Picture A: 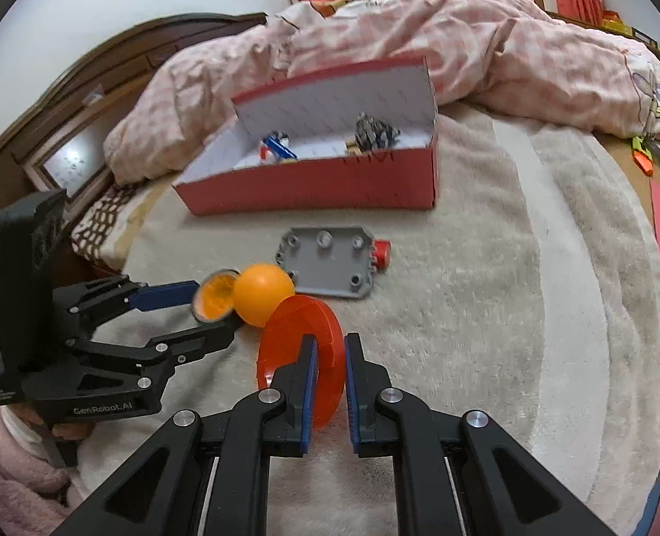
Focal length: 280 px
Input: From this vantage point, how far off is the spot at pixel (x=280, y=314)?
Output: around 13.7cm
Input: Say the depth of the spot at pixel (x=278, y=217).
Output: around 25.1cm
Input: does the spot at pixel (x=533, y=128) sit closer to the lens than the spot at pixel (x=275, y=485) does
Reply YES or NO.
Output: NO
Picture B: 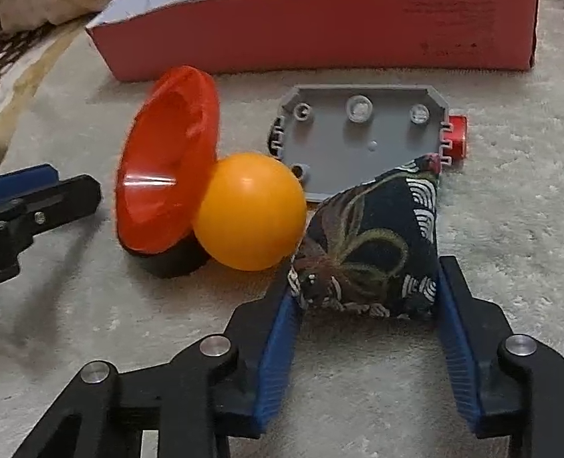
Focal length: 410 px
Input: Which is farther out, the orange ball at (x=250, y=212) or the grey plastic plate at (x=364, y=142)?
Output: the grey plastic plate
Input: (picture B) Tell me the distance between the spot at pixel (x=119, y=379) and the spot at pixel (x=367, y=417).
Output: around 7.1cm
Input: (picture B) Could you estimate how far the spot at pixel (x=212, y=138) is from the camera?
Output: around 12.4cm
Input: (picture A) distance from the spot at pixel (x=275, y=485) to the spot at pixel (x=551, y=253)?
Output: around 21.8cm
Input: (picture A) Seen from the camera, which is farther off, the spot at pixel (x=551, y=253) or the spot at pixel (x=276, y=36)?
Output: the spot at pixel (x=276, y=36)
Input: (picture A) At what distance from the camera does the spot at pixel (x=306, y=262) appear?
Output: around 18.6cm
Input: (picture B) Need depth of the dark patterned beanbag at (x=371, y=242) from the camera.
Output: around 9.9cm
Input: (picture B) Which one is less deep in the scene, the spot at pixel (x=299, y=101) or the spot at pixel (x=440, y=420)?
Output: the spot at pixel (x=440, y=420)
